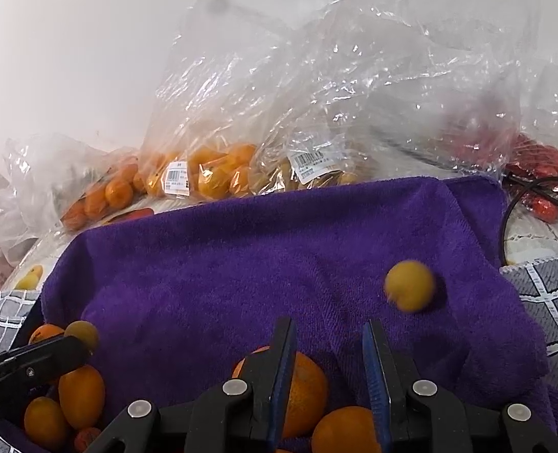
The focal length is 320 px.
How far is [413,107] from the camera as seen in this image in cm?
20.3

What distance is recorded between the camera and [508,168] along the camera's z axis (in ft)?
0.656

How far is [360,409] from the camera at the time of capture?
0.100m

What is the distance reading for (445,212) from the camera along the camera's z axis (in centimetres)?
16.9

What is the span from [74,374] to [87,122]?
1.444 feet

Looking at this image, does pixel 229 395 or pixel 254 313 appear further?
pixel 254 313

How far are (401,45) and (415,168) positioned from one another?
0.103m

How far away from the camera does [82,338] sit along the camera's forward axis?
148 mm

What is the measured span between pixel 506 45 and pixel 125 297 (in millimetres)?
325

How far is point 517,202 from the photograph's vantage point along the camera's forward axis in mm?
200

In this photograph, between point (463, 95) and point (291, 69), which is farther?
point (291, 69)

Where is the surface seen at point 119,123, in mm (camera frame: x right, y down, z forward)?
(-251, -159, 427)

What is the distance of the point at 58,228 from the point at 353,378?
415mm

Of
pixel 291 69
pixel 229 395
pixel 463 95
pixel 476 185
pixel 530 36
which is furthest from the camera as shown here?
pixel 291 69

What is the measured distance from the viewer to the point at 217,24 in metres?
0.255

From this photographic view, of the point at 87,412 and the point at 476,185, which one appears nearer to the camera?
the point at 87,412

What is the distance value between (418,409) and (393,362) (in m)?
0.020

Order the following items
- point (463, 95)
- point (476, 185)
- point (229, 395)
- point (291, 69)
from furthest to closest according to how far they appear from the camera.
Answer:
point (291, 69) → point (476, 185) → point (463, 95) → point (229, 395)

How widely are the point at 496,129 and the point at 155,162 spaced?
367 millimetres

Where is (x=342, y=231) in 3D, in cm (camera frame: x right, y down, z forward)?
(4.4, 0.3, 21.5)

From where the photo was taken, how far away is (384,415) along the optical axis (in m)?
0.065

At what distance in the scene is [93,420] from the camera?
0.132 metres

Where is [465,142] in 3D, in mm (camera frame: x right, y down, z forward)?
(138, -67, 203)
